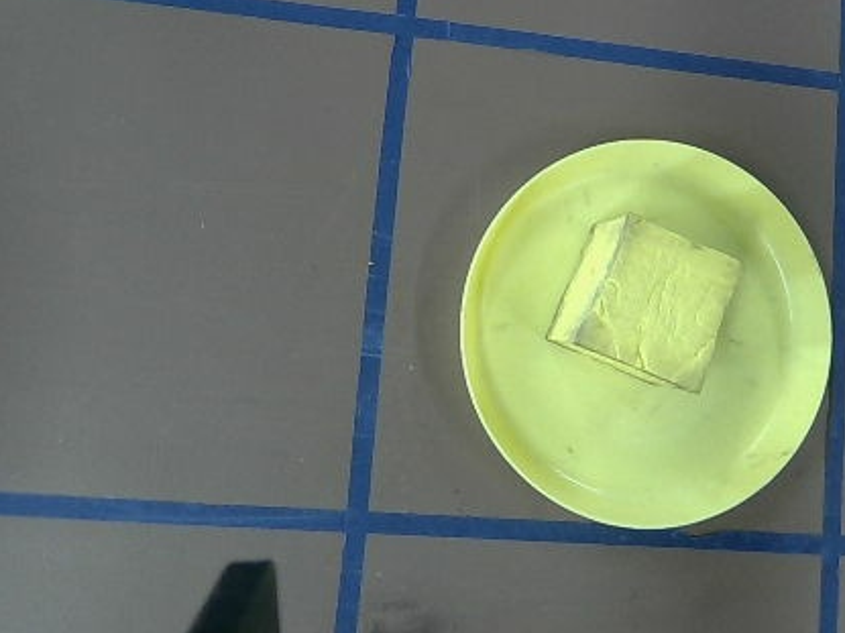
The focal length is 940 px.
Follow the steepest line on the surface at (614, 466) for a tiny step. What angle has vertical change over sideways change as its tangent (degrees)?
5
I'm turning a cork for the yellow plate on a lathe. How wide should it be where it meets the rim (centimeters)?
17.4
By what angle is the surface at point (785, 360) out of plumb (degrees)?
68
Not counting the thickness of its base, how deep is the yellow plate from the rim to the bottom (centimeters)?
1.3
